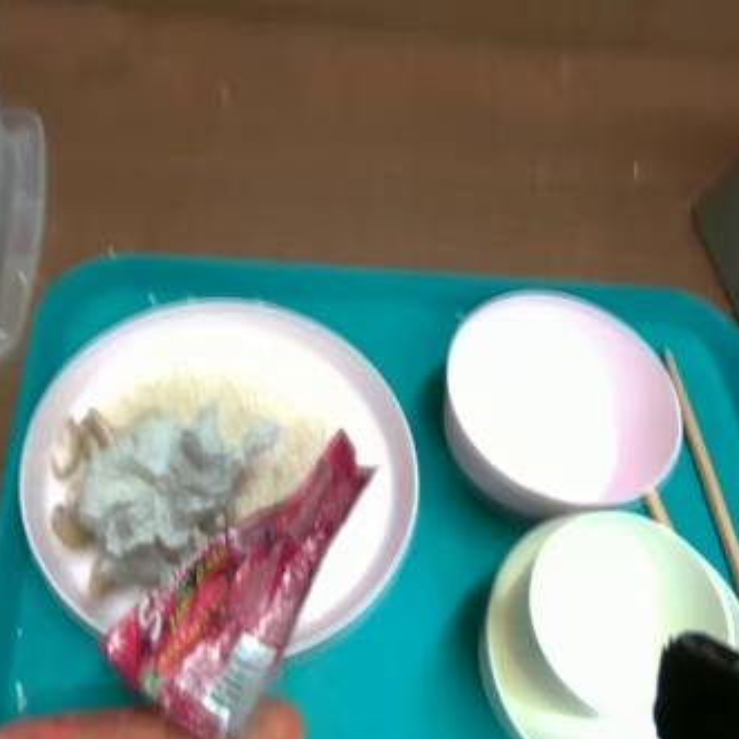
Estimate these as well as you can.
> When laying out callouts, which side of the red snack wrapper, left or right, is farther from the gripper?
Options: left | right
left
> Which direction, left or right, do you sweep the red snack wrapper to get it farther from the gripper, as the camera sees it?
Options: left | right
left
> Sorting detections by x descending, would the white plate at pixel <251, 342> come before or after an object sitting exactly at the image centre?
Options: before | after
after
